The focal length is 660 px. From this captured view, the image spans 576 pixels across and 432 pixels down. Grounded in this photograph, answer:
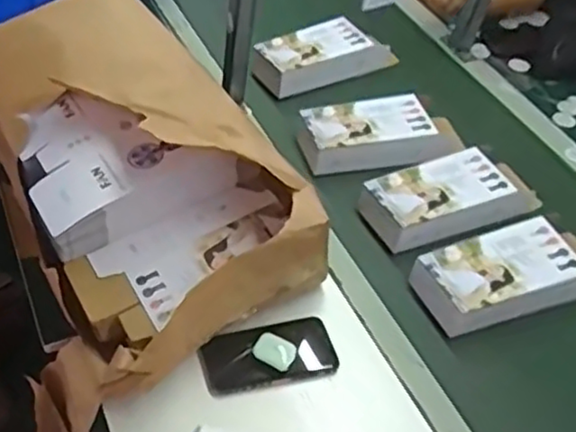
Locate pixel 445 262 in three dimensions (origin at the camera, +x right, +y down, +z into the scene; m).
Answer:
(0.188, 0.061, 0.881)

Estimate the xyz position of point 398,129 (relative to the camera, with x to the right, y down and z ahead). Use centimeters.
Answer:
(15.3, -12.4, 103.8)

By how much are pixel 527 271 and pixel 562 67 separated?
0.466m

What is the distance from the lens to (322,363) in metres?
0.826

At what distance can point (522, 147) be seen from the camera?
1.099 m

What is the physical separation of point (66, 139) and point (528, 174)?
0.670 m

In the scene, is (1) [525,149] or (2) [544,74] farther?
(2) [544,74]

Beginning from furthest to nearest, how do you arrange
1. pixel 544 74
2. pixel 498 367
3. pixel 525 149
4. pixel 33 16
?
pixel 544 74
pixel 525 149
pixel 33 16
pixel 498 367

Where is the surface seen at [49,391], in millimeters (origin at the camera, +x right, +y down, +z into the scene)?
(-315, 234, 820)

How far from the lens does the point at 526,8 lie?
1322 mm

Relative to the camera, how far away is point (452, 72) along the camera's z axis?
1214 millimetres

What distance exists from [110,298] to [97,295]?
17 mm

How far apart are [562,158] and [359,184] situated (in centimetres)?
30.8

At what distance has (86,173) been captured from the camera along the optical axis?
0.799m

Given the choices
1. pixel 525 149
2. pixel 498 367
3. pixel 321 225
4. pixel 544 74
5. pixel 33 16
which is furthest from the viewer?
pixel 544 74

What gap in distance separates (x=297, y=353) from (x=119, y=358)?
0.225m

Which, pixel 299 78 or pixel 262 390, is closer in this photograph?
pixel 262 390

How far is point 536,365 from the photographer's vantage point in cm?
85.0

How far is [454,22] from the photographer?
1.254 metres

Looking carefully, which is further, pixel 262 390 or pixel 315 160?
pixel 315 160

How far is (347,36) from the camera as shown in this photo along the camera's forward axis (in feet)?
3.887

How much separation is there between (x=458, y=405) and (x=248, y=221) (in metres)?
0.329

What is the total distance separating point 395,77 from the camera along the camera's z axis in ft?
3.926
